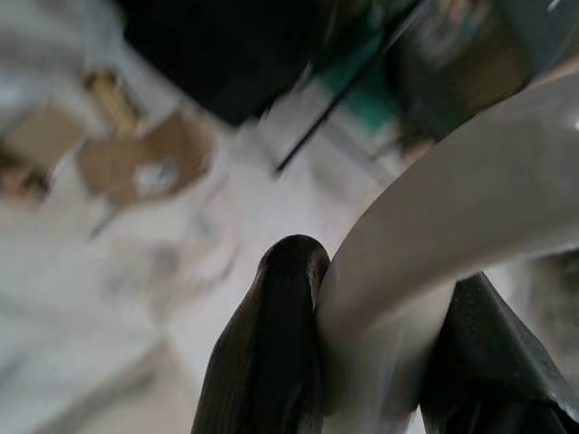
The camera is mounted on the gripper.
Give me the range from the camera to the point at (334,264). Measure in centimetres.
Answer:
6.9 cm
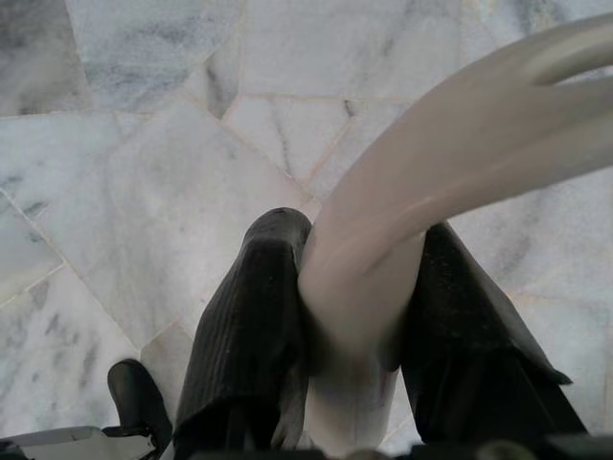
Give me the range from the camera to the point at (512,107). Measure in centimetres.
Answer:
7.0 cm
